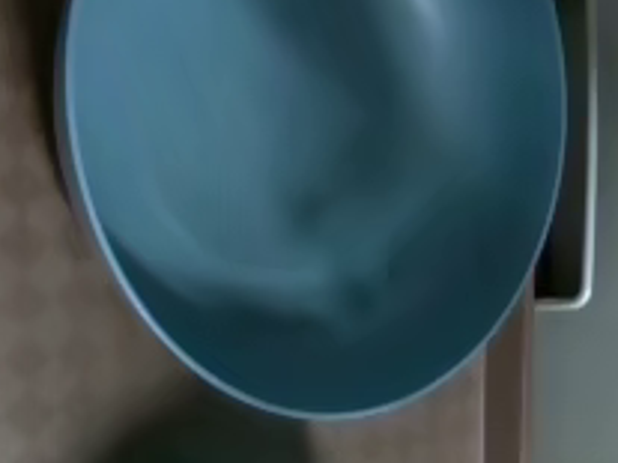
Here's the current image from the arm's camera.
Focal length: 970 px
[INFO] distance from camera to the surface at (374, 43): 0.37 m
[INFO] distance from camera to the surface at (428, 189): 0.38 m
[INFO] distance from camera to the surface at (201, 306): 0.33 m
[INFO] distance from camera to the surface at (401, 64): 0.37 m
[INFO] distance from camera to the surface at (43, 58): 0.30 m
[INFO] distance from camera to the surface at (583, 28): 0.41 m
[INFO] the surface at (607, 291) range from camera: 0.41 m
